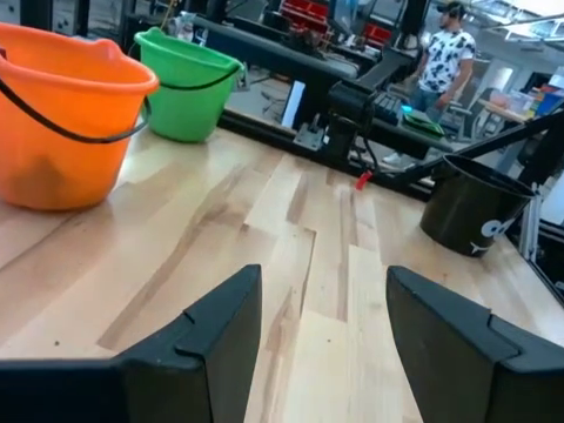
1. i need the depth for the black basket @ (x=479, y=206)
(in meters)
0.535 metres.
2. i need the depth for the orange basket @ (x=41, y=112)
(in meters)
0.280 metres.
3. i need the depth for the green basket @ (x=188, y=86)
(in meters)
0.548 metres.
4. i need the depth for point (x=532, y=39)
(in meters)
4.251 metres.
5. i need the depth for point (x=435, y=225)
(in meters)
0.586 metres.
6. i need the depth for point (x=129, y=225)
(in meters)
0.374 metres.
